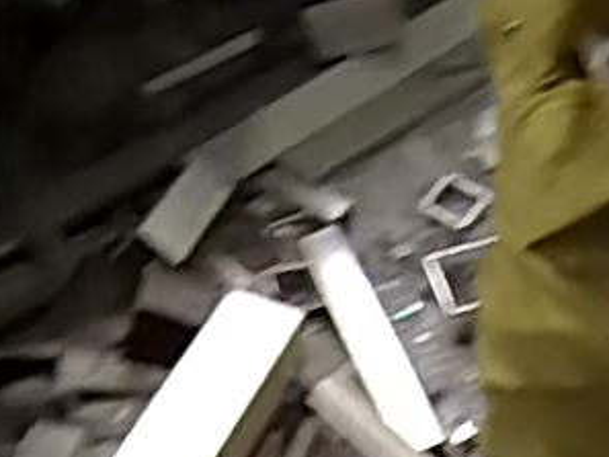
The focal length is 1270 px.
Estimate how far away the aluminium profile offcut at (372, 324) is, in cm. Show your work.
Endpoints: (316, 231), (426, 450)
Real size ≈ 31.7 cm
Apparent size = sqrt((426 - 316)^2 + (450 - 231)^2) = 245 px
Distance from the camera = focal length * real size / apparent size = 1270 * 31.7 / 245 = 164.3 cm
